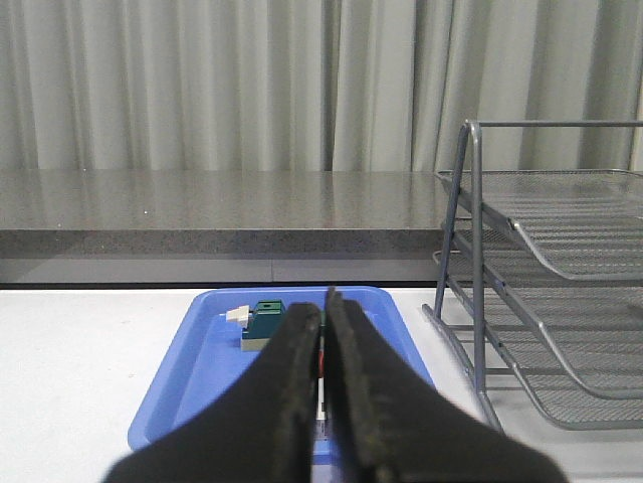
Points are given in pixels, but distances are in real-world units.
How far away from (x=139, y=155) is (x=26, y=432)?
3.168ft

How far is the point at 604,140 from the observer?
50.44 inches

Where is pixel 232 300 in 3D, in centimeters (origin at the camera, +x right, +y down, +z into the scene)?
(-12.1, 10.9, 66.4)

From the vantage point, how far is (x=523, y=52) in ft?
3.928

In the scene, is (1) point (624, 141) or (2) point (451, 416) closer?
(2) point (451, 416)

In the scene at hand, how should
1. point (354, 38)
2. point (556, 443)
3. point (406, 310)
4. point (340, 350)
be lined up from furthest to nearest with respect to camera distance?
point (354, 38) > point (406, 310) > point (556, 443) > point (340, 350)

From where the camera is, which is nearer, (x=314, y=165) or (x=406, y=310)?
(x=406, y=310)

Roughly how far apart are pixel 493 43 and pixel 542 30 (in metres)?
0.116

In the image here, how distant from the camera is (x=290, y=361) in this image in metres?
0.089

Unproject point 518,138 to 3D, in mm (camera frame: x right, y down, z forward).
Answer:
(502, -206, 1267)

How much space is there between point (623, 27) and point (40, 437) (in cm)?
140.3

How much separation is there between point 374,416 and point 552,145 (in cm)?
139.9

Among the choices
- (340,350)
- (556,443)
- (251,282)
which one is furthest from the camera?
(251,282)

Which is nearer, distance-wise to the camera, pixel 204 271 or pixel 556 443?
pixel 556 443

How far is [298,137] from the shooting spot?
1263mm

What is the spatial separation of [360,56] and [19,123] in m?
0.880

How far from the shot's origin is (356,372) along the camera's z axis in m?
0.083

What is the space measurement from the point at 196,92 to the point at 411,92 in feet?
1.743

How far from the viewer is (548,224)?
0.536 metres

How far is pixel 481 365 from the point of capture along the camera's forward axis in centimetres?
47.3

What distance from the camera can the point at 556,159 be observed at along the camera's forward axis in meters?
1.313

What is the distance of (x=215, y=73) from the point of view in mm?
1186

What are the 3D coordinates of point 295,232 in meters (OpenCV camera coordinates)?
(-0.040, 0.021, 0.742)
